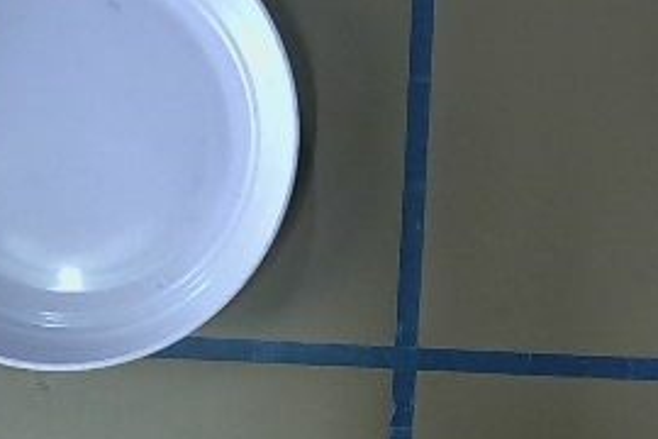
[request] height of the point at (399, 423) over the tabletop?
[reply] It's 0.0 inches up.
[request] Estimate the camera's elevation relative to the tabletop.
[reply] It's 19.3 inches up.
